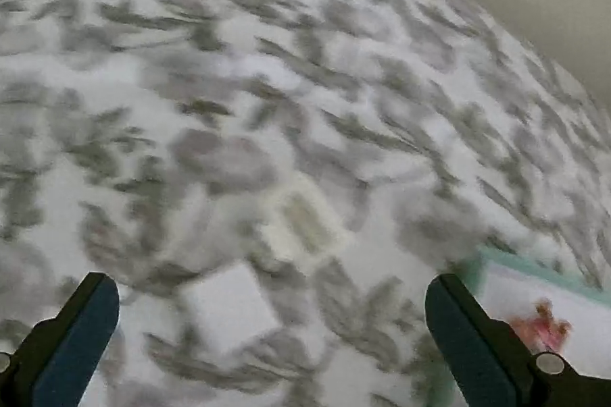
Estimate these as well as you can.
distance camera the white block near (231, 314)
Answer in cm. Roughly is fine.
21 centimeters
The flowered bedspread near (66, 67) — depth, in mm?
269 millimeters
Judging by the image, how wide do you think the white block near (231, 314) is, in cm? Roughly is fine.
4 centimeters
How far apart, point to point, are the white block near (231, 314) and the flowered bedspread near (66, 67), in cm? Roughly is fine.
20 centimeters
